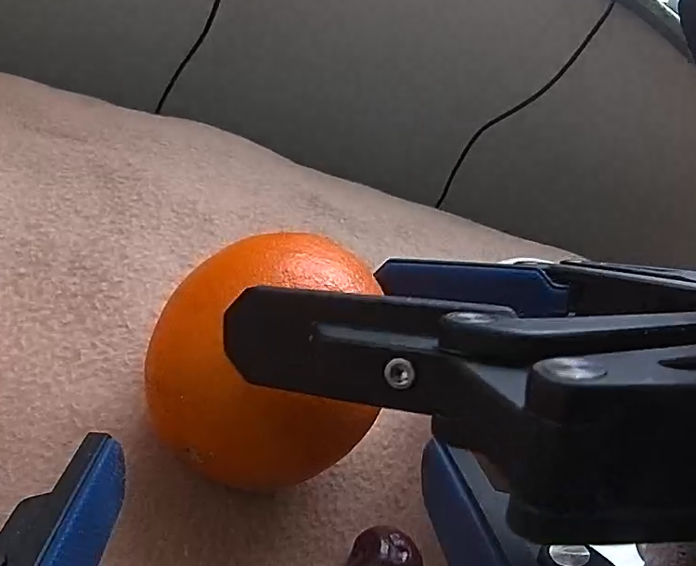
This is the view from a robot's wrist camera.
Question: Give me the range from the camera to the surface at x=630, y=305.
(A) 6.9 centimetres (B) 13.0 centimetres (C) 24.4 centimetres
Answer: (B) 13.0 centimetres

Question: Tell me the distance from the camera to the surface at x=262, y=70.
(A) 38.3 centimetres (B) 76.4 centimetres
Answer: (A) 38.3 centimetres

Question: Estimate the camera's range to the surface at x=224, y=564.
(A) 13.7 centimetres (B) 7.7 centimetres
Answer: (A) 13.7 centimetres

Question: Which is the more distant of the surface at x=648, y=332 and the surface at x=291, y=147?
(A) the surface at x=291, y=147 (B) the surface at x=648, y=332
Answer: (A) the surface at x=291, y=147

